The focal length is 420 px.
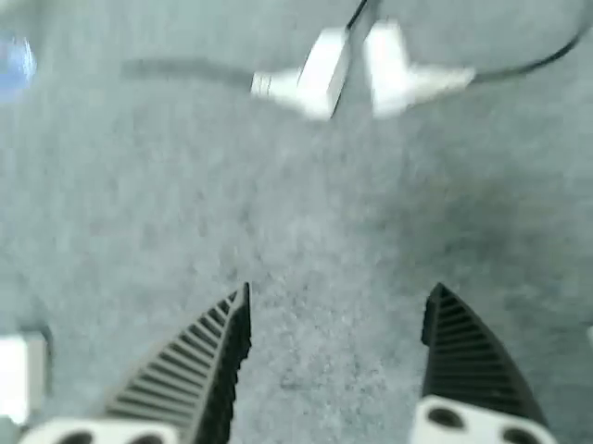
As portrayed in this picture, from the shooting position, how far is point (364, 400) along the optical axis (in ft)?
0.741

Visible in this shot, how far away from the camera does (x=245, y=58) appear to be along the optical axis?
0.822ft

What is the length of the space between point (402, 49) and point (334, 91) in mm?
43

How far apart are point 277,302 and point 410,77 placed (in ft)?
0.473

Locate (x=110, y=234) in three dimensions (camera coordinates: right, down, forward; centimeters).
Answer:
(-11.1, 0.8, 26.4)

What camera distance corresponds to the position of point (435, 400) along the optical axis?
76mm

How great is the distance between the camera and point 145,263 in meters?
0.259

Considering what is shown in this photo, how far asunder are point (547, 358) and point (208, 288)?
0.600 feet

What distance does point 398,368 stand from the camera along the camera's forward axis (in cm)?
22.3

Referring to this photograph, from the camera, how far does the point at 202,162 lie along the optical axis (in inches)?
10.02

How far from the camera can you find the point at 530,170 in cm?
21.7

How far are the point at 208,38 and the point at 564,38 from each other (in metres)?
0.197

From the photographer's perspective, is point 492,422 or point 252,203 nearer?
point 492,422

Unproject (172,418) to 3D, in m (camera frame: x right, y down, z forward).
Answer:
(-0.021, 0.036, 0.077)

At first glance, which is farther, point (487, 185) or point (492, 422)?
point (487, 185)

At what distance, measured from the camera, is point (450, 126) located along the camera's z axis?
224 mm

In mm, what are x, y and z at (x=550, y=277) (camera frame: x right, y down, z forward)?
(133, 28, 212)

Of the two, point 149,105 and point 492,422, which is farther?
point 149,105

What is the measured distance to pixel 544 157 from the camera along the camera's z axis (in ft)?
0.710

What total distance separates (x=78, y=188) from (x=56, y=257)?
0.046m

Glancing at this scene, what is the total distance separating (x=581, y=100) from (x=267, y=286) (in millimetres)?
192
